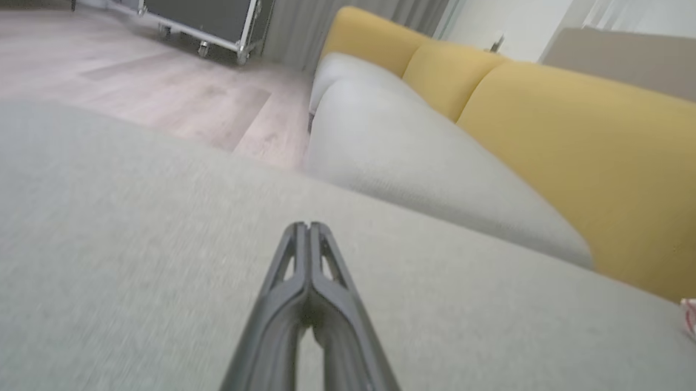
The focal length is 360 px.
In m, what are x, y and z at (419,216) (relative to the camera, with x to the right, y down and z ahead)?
(0.084, 0.025, 0.446)

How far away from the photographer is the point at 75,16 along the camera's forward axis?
6.948 ft

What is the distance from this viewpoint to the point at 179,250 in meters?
0.222

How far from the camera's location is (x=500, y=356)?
10.18 inches

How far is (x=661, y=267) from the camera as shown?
2.363 ft

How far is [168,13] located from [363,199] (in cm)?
245.5

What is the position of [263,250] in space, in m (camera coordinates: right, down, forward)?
(-0.061, 0.040, 0.255)

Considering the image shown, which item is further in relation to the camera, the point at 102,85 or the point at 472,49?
the point at 472,49

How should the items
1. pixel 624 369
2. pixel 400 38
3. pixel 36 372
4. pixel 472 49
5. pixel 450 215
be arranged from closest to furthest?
pixel 36 372, pixel 624 369, pixel 450 215, pixel 472 49, pixel 400 38

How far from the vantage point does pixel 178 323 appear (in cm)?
17.8

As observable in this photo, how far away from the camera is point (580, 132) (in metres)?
0.996

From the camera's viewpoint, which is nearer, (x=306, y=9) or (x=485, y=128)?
(x=485, y=128)

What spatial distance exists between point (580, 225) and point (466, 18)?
2.476 m

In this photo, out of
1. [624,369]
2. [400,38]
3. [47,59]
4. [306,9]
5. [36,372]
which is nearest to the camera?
[36,372]

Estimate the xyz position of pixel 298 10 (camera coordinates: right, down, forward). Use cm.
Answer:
(-45.6, -170.0, 330.9)

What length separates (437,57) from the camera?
2196 mm

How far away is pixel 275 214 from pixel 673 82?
1389 mm

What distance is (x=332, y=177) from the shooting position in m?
0.710

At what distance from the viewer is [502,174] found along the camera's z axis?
37.08 inches

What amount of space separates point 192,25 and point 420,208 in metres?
2.291

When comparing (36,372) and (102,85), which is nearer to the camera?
(36,372)

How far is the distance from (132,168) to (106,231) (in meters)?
0.095

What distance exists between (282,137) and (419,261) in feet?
4.586
